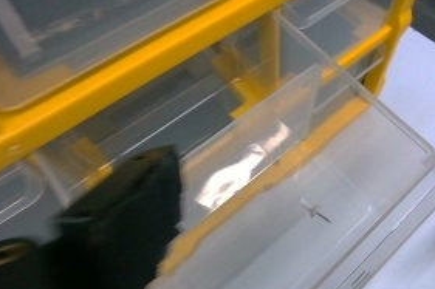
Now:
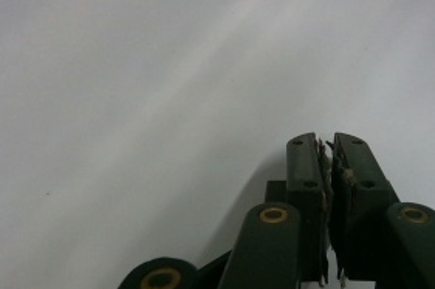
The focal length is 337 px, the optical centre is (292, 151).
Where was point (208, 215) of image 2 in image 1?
out of view
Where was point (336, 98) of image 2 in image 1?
out of view
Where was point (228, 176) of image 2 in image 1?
out of view
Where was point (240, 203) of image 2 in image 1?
out of view
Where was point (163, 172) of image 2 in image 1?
out of view
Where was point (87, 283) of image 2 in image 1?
out of view
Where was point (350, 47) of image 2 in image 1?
out of view
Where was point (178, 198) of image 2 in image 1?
out of view
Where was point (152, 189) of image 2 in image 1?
out of view
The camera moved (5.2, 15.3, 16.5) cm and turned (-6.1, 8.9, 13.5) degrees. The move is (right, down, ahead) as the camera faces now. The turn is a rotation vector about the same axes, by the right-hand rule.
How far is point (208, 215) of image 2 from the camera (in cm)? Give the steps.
Same point in image 1: out of view, so can't triangulate
Depth ≈ 10.7 cm
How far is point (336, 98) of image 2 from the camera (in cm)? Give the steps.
Same point in image 1: out of view, so can't triangulate
Depth ≈ 12.7 cm
